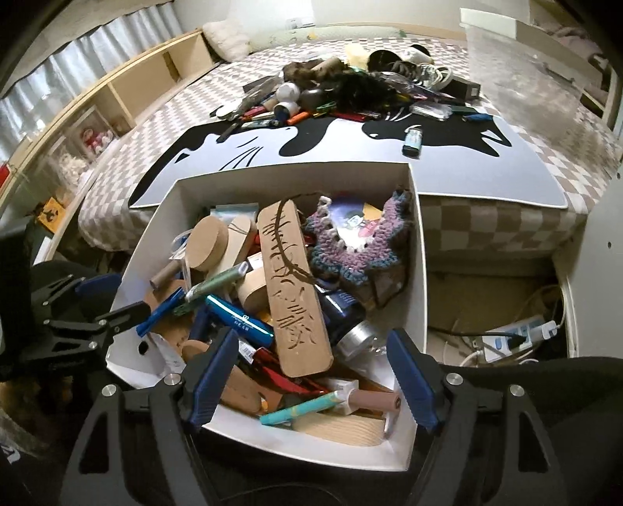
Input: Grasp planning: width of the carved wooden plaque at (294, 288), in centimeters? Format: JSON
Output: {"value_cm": 4.3}
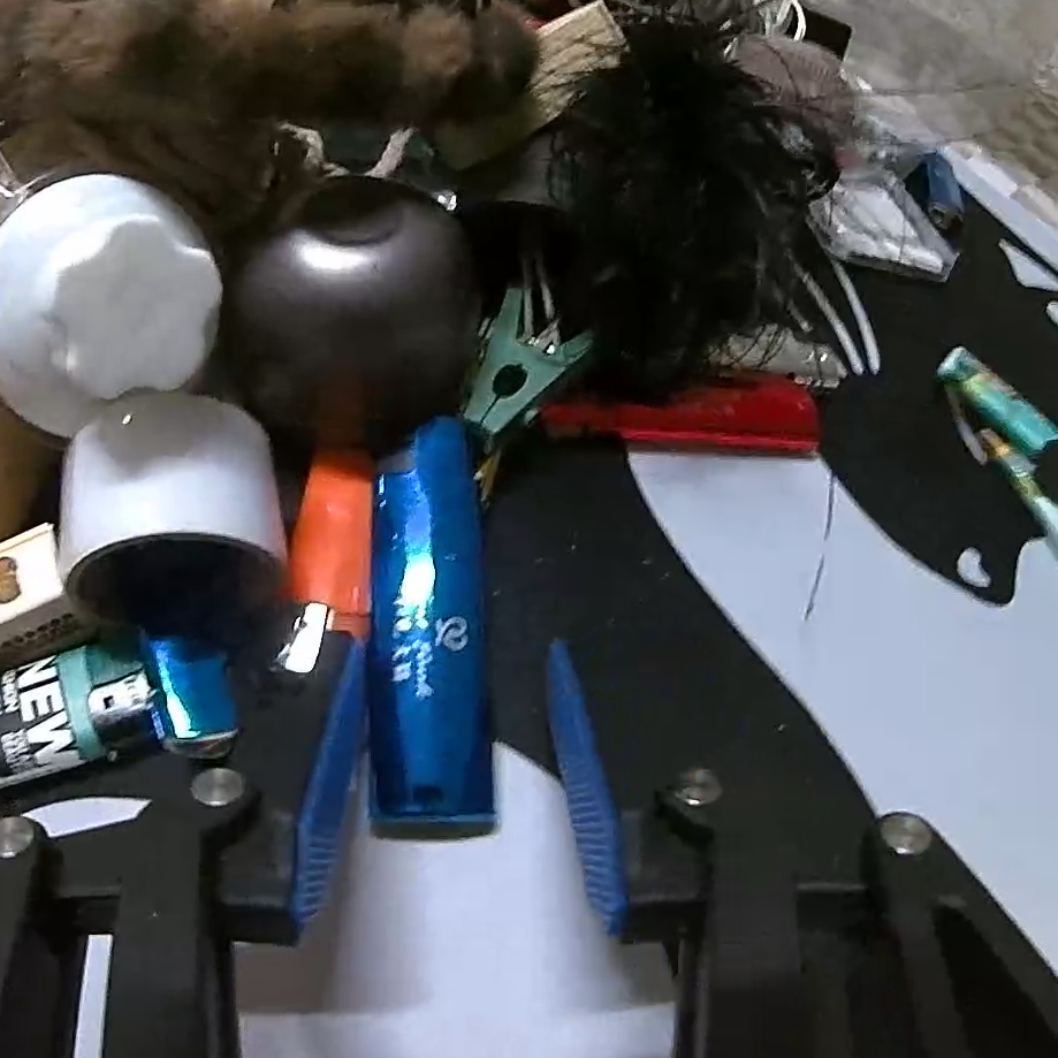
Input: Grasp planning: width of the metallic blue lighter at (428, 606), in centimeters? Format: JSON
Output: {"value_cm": 2.1}
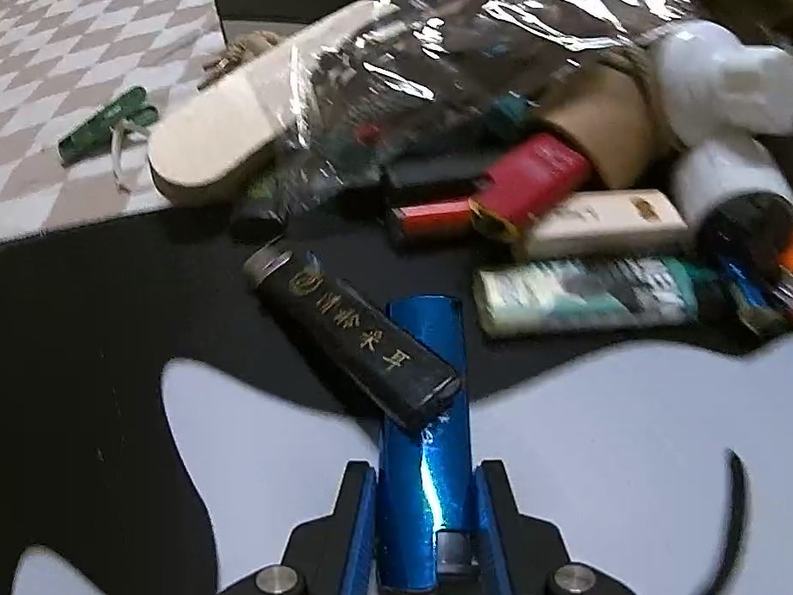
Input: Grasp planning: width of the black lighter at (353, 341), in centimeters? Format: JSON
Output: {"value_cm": 1.8}
